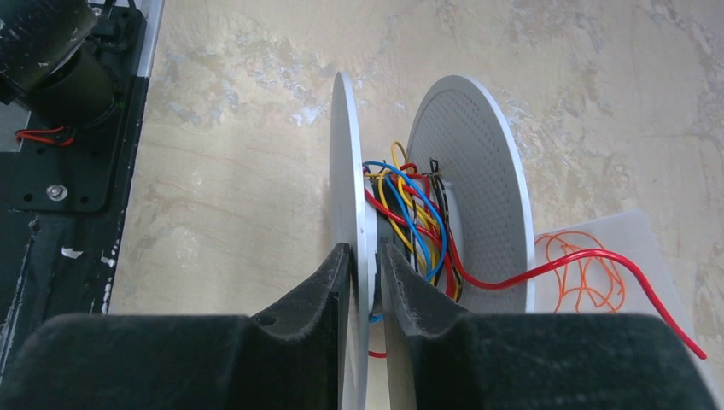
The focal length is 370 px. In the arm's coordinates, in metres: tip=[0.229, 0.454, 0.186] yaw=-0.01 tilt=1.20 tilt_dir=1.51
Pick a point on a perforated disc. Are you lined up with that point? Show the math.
Perforated disc: pixel (350, 178)
Spot straight below the gripper: (336, 289)
Offset right in the picture ≈ -0.007 m, after correcting for the viewing angle (in raw pixels, the point is right of the landing spot)
Offset up in the picture ≈ 0.024 m
Picture right, in the arm's axes = (cos(yaw), sin(yaw)) = (cos(-0.01), sin(-0.01)) = (1.000, -0.010)
Picture up, in the arm's axes = (-sin(yaw), cos(yaw)) = (0.010, 1.000)
Move = offset right × picture right + offset up × picture up = -0.007 × (1.000, -0.010) + 0.024 × (0.010, 1.000) = (-0.007, 0.024) m
New position = tip + move = (0.229, 0.454) + (-0.007, 0.024) = (0.222, 0.478) m
Distance to move = √((-0.007)² + 0.024²) = 0.025 m
Lined up (within 0.02 m)? 0.025 ≥ 0.02, so no
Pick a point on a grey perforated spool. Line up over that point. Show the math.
Grey perforated spool: pixel (461, 136)
Spot straight below the gripper: (336, 289)
Offset right in the picture ≈ 0.054 m
Offset up in the picture ≈ 0.067 m
Picture right, in the arm's axes = (cos(yaw), sin(yaw)) = (cos(-0.01), sin(-0.01)) = (1.000, -0.010)
Picture up, in the arm's axes = (-sin(yaw), cos(yaw)) = (0.010, 1.000)
Move = offset right × picture right + offset up × picture up = 0.054 × (1.000, -0.010) + 0.067 × (0.010, 1.000) = (0.055, 0.066) m
New position = tip + move = (0.229, 0.454) + (0.055, 0.066) = (0.284, 0.520) m
Distance to move = √(0.055² + 0.066²) = 0.086 m
Lined up already (within 0.02 m)? 0.086 ≥ 0.02, so no
